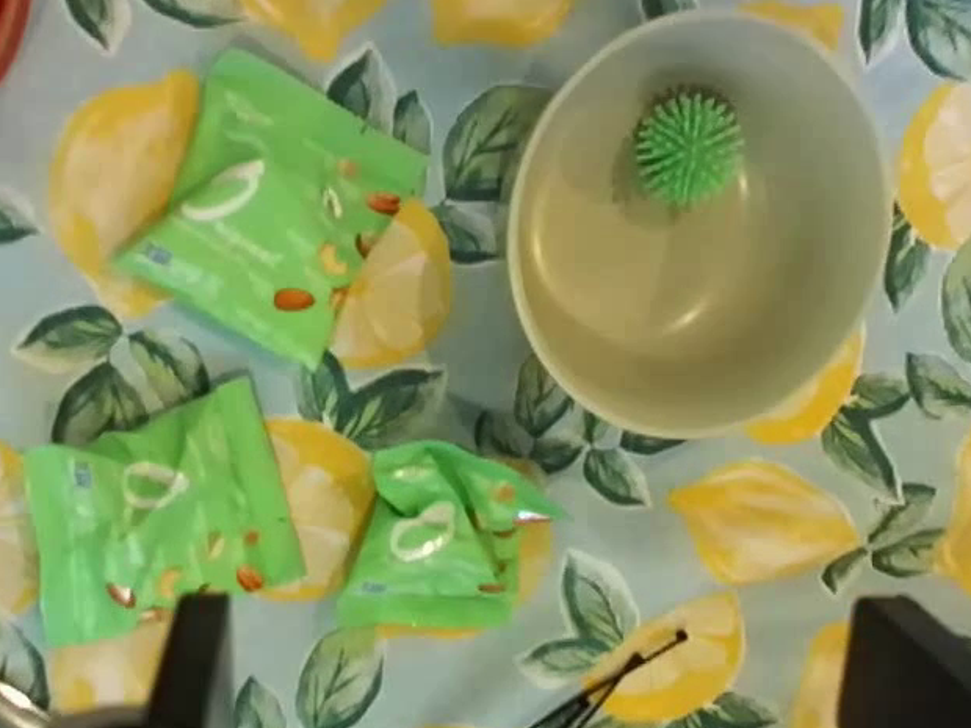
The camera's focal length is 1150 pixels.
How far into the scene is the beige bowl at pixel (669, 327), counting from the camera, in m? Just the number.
0.465

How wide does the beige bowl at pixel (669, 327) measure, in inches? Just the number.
5.3

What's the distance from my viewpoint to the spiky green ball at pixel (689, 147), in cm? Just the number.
42.0

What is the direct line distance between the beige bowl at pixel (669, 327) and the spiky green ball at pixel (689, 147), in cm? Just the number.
7.5

